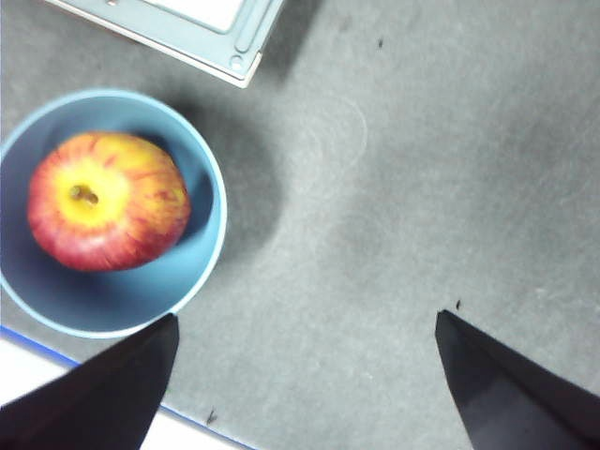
Quick check: how far is the spot at column 438, row 247 from the spot at column 170, row 275?
Options: 16.1 cm | 8.2 cm
16.1 cm
What is the depth value of the spot at column 438, row 247?
Options: 16.7 cm | 25.8 cm
25.8 cm
Depth to the spot at column 214, row 52, please.
Options: 13.6 cm | 62.5 cm | 37.6 cm | 22.6 cm
22.6 cm
Range to the spot at column 330, row 399?
Options: 39.4 cm | 25.6 cm
25.6 cm
Depth reading at the spot at column 170, row 275?
Options: 24.6 cm | 52.0 cm
24.6 cm
